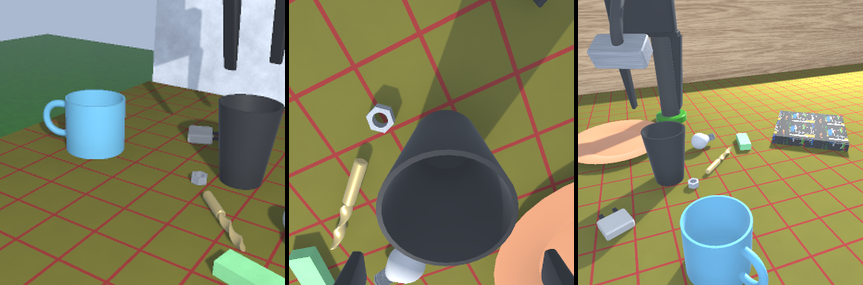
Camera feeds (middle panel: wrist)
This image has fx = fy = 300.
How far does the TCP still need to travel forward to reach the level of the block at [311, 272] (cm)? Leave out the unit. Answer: 14.2
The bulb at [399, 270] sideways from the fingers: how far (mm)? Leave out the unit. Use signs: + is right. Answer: -46
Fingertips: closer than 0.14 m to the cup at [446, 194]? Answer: yep
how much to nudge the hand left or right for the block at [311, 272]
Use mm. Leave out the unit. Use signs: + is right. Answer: -141
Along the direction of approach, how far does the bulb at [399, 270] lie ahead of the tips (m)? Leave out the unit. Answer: 0.120
